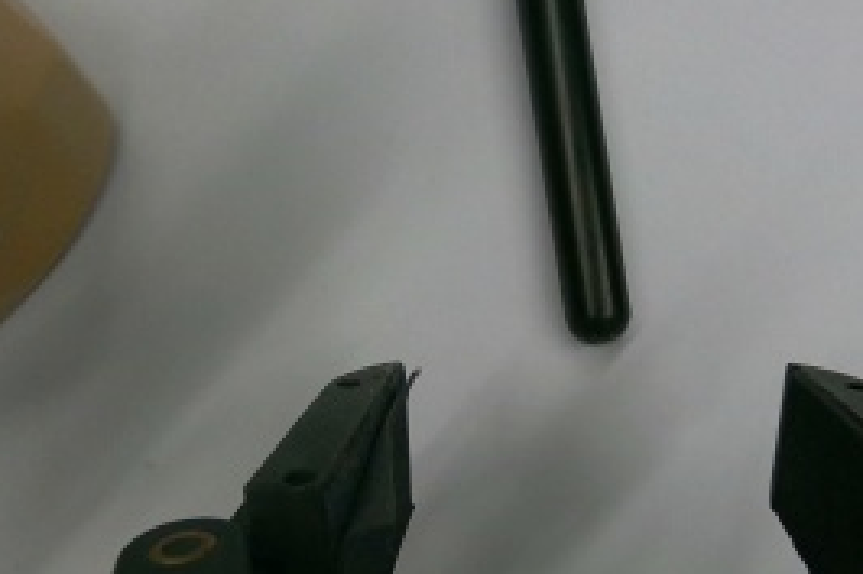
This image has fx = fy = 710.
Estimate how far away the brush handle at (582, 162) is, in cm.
12.0
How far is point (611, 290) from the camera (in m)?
0.120
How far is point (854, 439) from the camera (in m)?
0.079
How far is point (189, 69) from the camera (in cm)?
12.2
